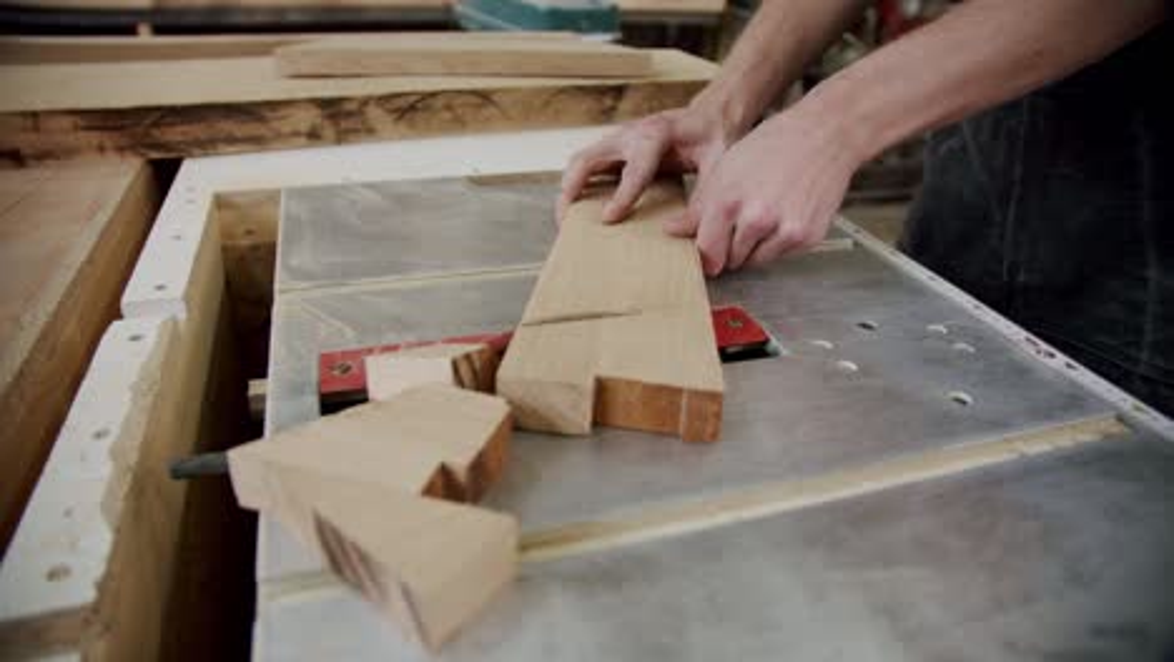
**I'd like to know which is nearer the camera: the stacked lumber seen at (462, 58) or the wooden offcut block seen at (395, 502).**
wooden offcut block

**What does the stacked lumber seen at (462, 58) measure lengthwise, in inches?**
19.3

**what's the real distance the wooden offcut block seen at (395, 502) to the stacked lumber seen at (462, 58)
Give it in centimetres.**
85.3

